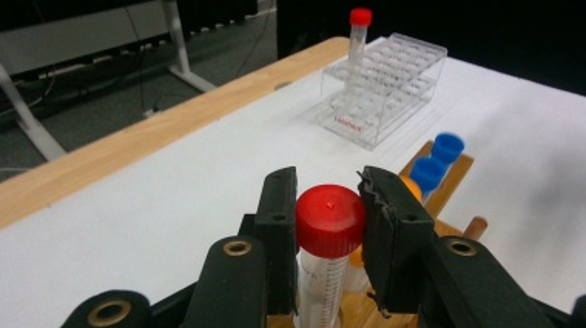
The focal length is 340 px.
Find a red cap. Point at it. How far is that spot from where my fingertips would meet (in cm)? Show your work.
Where the fingertips would meet: pixel (326, 207), depth ≈ 11.4 cm
Red cap: pixel (330, 211), depth ≈ 9.1 cm
Forward = object depth - fingertip depth = 9.1 - 11.4 = -2.3 cm
Right of the fingertips ≈ -0.1 cm
Down from the fingertips ≈ 0.0 cm
Total distance = √(forward² + right² + down²) = √((-2.3)² + (-0.1)² + 0.0²) = 2.3 cm
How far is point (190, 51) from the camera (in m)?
2.103
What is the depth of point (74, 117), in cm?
152.5
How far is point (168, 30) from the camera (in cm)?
167.2
